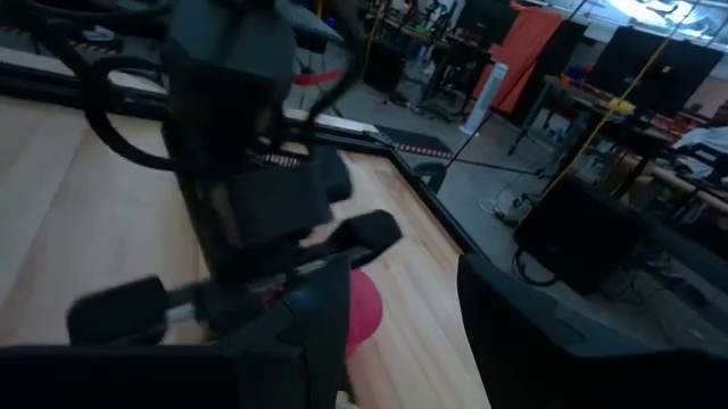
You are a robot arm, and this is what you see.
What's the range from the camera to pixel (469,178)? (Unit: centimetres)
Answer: approximately 319.8 centimetres
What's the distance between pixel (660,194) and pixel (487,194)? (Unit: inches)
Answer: approximately 44.4 inches
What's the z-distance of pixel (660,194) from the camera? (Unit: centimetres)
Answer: approximately 229.6 centimetres
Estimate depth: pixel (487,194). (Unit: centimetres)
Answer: approximately 303.6 centimetres
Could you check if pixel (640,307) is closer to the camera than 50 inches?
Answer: no
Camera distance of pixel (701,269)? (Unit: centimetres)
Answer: approximately 210.0 centimetres
